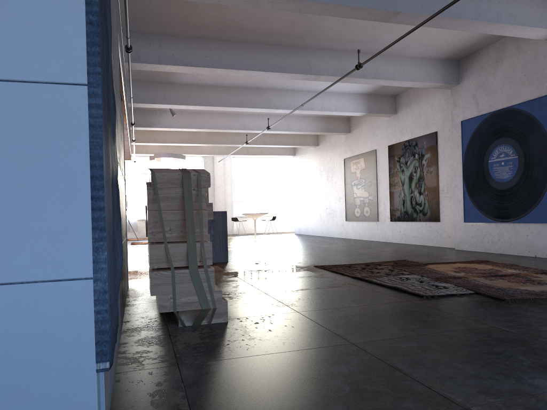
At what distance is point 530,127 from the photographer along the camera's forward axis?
812 cm

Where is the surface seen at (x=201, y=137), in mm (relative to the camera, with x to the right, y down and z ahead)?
(-3277, -2773, 16836)

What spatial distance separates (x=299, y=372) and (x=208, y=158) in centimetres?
2067

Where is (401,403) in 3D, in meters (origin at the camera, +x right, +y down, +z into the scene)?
(0.48, 0.83, 2.08)

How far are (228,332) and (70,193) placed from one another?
2.02 meters

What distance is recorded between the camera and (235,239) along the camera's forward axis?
58.0 feet

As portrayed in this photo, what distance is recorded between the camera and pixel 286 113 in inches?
574

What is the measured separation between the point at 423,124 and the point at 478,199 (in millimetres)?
2921

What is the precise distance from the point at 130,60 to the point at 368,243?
26.1 feet

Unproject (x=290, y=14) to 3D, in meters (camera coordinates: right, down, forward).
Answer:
(-0.05, -3.13, 7.36)

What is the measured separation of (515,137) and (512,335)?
6.27 meters

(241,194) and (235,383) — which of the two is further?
(241,194)

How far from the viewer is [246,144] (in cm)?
1595

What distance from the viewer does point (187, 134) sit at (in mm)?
16692

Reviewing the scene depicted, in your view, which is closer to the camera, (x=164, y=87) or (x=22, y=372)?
(x=22, y=372)

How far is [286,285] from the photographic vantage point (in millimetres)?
5707

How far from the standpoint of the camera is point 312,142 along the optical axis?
18.2 meters

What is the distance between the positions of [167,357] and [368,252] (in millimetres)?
7622

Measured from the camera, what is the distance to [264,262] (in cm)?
861

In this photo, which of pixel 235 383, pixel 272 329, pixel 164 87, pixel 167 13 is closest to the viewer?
pixel 235 383

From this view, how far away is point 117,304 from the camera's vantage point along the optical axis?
2119 mm

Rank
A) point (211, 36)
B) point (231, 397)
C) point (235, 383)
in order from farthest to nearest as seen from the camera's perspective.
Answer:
point (211, 36) → point (235, 383) → point (231, 397)

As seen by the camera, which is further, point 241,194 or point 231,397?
point 241,194
